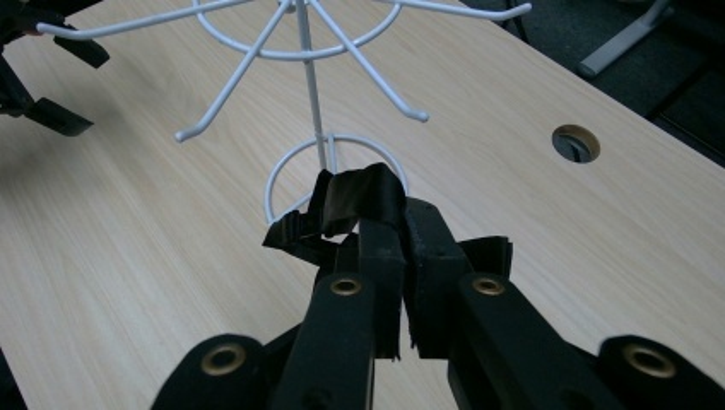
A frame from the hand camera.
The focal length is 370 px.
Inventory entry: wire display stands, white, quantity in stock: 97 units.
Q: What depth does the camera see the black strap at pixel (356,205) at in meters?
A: Maybe 0.115 meters.
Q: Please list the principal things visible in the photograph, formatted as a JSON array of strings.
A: ["black gripper", "black strap", "white wire stand", "light wooden table", "round hole in the table", "dark floor"]
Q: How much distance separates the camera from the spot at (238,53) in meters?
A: About 0.444 meters.
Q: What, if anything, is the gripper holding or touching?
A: A black strap
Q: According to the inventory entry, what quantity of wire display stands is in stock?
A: 97 units
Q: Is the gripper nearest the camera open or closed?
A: Nearly closed
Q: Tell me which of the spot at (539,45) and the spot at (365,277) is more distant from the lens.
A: Probably the spot at (539,45).
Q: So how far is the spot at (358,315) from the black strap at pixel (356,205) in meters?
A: It comes to 0.055 meters.
